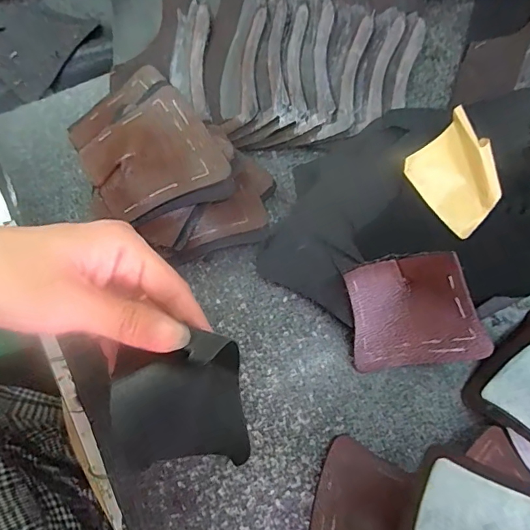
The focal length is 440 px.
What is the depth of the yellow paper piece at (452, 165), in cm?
27.2
